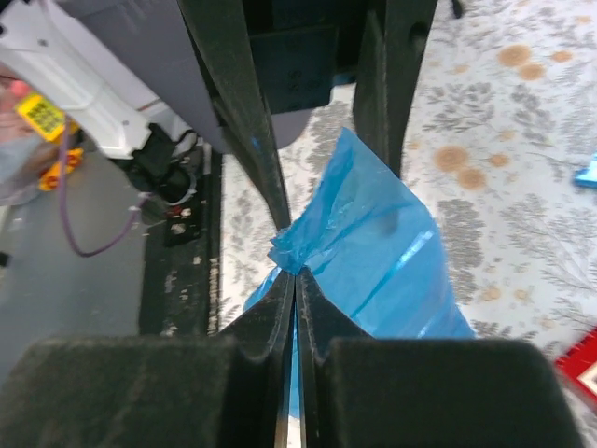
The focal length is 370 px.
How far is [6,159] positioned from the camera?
2.310 feet

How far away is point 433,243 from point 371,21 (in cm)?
9.8

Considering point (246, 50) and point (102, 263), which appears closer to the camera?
point (246, 50)

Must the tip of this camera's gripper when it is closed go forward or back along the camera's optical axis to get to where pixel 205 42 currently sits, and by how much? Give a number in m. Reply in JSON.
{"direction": "back", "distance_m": 0.025}

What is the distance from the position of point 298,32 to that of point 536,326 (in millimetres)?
341

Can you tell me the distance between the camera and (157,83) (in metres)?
0.496

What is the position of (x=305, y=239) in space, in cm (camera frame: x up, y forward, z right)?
(-0.4, 13.9, 0.2)

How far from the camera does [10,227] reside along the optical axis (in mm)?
826

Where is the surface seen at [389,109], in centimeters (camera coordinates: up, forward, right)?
(4.5, 14.0, 3.5)

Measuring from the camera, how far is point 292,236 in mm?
136

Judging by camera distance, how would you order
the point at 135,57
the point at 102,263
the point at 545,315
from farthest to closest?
the point at 102,263, the point at 135,57, the point at 545,315

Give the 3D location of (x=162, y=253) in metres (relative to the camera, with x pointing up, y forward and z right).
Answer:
(-0.041, 0.589, -0.219)

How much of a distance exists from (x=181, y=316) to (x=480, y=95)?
50.9 cm

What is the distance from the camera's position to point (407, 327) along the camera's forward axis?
0.590ft

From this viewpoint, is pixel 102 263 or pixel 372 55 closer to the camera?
pixel 372 55

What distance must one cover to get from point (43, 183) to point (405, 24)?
92.1 cm

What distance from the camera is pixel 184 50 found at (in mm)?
437

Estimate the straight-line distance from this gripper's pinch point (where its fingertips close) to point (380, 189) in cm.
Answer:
4.9

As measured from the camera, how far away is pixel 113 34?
1.420ft

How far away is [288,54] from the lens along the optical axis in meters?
0.159

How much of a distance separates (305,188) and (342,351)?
0.503m

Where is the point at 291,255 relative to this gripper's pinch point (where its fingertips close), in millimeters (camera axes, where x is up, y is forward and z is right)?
(9, -12, -1)

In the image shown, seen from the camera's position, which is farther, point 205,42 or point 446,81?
point 446,81

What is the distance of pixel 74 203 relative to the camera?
76.4 cm

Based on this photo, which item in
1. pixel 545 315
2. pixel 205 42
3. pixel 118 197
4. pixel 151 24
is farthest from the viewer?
pixel 118 197

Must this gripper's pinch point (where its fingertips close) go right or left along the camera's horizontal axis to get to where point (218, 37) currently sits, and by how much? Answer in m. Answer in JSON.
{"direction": "left", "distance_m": 0.026}

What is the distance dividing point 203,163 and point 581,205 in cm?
54.5
